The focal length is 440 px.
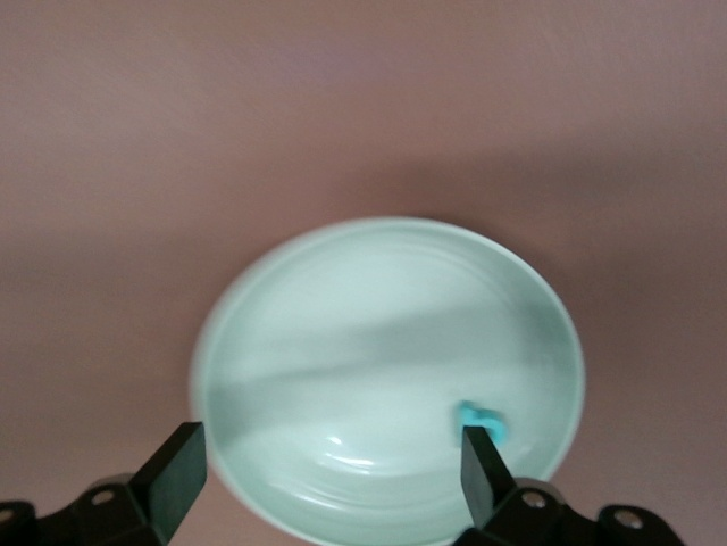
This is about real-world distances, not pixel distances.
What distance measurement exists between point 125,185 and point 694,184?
283 mm

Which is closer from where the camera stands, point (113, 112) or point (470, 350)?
point (113, 112)

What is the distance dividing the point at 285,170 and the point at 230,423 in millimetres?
138

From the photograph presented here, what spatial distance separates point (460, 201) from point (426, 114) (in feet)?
0.148

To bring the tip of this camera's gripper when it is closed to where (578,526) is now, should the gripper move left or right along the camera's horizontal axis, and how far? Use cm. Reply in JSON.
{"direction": "right", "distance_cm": 6.1}

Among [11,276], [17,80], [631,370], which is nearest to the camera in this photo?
[17,80]

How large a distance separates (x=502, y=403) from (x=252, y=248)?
16.3 centimetres

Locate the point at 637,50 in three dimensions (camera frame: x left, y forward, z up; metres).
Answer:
(-0.125, 0.200, 0.103)

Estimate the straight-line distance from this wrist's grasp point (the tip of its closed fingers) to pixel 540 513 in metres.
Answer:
0.082

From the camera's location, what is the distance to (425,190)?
0.218 metres

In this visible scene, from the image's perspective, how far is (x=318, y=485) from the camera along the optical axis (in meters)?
0.261

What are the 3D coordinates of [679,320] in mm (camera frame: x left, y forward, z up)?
(-173, 241, -25)

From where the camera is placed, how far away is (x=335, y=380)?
0.244 meters

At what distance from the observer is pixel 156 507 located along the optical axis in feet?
0.378

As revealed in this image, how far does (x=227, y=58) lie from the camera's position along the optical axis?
0.198 metres

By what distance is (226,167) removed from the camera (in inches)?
8.37

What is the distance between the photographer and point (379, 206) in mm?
220

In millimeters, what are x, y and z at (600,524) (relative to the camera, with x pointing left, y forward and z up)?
(-52, 97, -56)

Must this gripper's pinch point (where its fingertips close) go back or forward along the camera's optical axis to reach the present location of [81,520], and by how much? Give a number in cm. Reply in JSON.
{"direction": "back", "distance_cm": 6.5}

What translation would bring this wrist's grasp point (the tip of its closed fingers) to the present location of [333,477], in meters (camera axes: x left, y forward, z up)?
(0.009, 0.098, -0.061)

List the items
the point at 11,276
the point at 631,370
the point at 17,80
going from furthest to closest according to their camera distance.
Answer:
the point at 631,370 → the point at 11,276 → the point at 17,80

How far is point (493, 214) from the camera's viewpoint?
22.2 centimetres

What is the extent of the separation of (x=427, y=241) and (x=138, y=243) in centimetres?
14.7

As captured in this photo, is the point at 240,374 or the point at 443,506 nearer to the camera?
the point at 240,374

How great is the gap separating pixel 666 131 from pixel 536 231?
0.249 feet

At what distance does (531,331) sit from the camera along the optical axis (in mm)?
232

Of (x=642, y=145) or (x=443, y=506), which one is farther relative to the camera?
(x=443, y=506)
